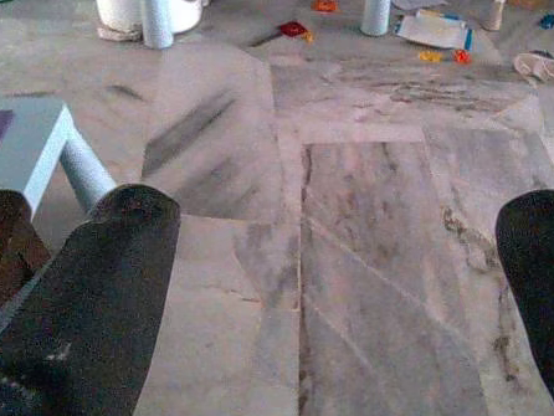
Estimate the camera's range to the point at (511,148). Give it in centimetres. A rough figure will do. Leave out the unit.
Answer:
122
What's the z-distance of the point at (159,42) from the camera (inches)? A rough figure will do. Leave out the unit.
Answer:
57
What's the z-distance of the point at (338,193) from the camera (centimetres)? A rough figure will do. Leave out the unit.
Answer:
111
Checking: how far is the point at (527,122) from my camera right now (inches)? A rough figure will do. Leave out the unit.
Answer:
51
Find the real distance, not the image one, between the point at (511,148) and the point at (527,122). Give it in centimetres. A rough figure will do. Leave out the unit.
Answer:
13
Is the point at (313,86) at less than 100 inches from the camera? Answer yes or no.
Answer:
Yes
